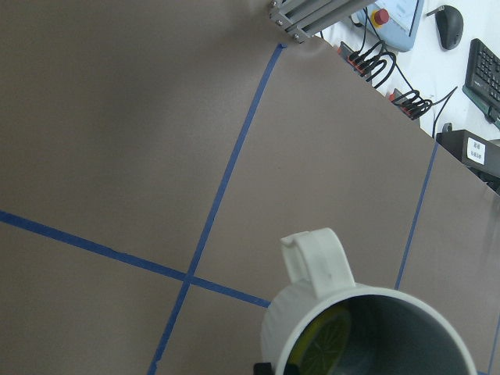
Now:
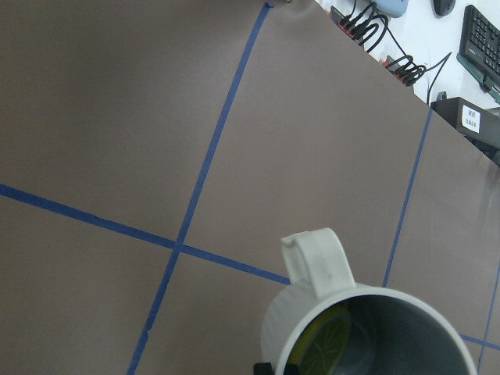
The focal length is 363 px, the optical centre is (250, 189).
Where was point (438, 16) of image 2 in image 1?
[445, 49]
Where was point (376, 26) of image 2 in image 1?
[384, 62]
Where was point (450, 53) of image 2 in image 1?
[456, 87]
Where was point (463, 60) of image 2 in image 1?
[469, 92]
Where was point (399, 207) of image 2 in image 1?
[404, 239]
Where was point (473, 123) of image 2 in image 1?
[478, 155]
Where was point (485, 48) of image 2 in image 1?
[490, 80]
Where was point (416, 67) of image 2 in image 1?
[423, 101]
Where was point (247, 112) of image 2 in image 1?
[258, 148]
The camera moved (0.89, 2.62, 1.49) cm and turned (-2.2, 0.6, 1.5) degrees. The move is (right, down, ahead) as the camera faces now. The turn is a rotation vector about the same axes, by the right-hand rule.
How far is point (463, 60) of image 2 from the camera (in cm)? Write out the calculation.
In image 1: (469, 92)
Lens distortion: small
Corrected for the turn = (469, 92) rotated by (2.2, -0.6, -1.5) degrees = (463, 72)
Parallax in y = 72 − 60 = 12 px
Pixels from centre = 72 − 189 = -117 px
Depth = (focal length × move down − pixels from centre × move ahead) / parallax = (363 × 2.62 − (-117) × 1.49) / 12 = (951.06 − (-174.33)) / 12 = 1125.39 / 12 = 93.8 cm
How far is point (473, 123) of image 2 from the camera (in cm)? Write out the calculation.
In image 1: (478, 155)
Lens distortion: small
Corrected for the turn = (478, 155) rotated by (2.2, -0.6, -1.5) degrees = (473, 135)
Parallax in y = 135 − 123 = 12 px
Pixels from centre = 135 − 189 = -54 px
Depth = (focal length × move down − pixels from centre × move ahead) / parallax = (363 × 2.62 − (-54) × 1.49) / 12 = (951.06 − (-80.46)) / 12 = 1031.52 / 12 = 86.0 cm
